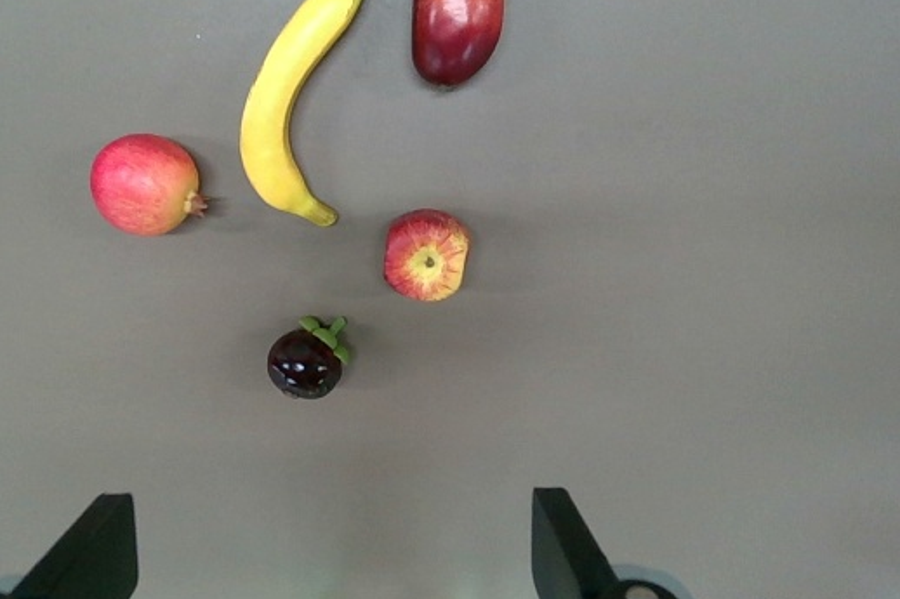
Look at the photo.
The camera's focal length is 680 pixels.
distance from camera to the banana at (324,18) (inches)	18.9
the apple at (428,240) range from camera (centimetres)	50.4
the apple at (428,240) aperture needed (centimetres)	6.0
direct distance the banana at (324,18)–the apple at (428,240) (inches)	7.0
